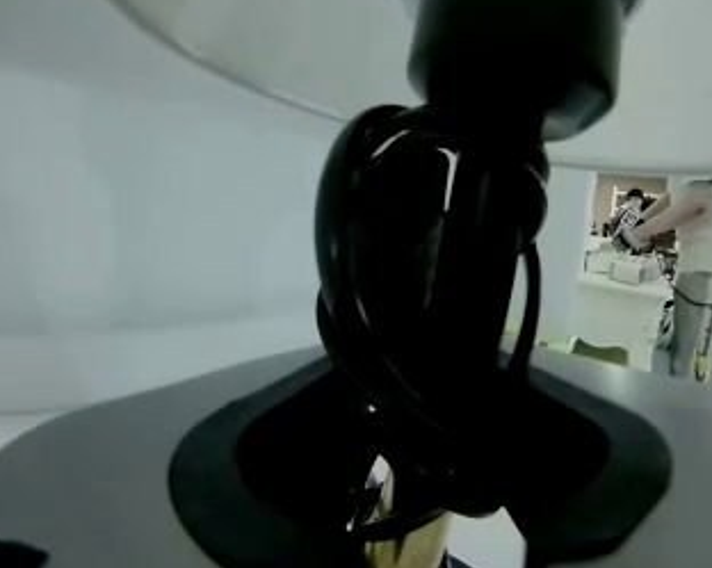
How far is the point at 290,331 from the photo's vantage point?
41.2cm

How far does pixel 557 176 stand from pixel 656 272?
3.035 ft

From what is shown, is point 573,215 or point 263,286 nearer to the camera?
point 263,286

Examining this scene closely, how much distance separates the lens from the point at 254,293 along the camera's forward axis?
15.41 inches

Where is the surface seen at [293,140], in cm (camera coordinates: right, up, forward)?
(-7.6, 16.0, 37.2)

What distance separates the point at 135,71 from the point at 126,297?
0.199m

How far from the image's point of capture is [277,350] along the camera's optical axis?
398mm

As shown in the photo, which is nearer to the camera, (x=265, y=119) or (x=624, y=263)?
(x=265, y=119)

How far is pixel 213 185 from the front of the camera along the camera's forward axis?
329 mm

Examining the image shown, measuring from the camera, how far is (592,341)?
1.084m

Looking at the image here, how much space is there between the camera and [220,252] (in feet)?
1.155

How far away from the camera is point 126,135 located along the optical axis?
0.858 ft

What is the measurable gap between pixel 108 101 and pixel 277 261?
0.233m

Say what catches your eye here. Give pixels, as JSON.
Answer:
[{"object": "brass stem", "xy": [411, 557]}]

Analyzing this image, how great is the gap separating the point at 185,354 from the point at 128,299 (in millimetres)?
73

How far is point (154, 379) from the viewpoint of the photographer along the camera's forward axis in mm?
313

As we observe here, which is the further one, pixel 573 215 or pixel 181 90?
pixel 573 215

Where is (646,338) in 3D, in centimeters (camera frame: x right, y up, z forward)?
(93.9, -24.3, 93.0)
